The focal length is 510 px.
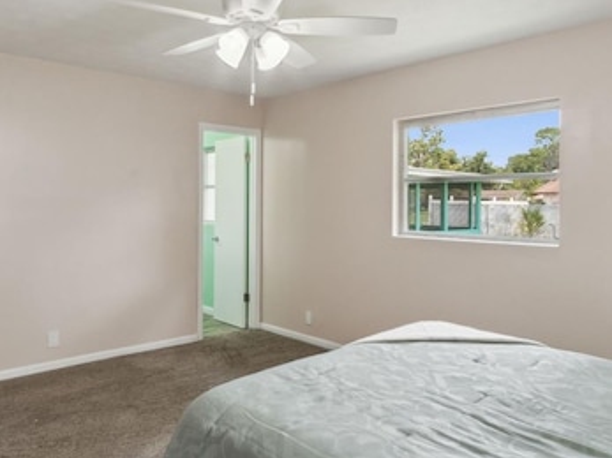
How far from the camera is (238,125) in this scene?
17.0 ft

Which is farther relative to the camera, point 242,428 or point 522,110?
point 522,110

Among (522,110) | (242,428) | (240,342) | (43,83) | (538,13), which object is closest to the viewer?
(242,428)

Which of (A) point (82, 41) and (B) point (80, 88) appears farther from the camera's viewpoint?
(B) point (80, 88)

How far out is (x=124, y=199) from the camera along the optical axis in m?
4.52

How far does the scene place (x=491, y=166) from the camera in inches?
146

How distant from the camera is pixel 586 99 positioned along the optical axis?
10.1 ft

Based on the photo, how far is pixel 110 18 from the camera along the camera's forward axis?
307 centimetres

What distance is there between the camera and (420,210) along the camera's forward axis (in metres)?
4.18

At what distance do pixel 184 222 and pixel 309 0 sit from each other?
273 centimetres

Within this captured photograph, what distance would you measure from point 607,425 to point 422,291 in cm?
246

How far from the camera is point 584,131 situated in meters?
3.09

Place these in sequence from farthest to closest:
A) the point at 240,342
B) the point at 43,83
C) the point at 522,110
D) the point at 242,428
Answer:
the point at 240,342
the point at 43,83
the point at 522,110
the point at 242,428

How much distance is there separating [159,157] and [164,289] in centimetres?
121

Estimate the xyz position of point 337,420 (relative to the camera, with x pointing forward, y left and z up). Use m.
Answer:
(1.59, -0.10, -0.58)

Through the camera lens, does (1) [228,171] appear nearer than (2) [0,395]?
No

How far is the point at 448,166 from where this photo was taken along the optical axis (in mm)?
3979

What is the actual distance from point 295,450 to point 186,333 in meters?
3.68

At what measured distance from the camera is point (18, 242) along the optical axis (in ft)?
13.2

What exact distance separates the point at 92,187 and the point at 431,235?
9.24 feet

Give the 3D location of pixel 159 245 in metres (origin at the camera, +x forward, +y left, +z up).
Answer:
(4.75, 1.33, -0.14)

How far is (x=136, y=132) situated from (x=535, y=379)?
378cm

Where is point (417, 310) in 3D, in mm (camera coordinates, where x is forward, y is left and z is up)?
(4053, -881, -638)
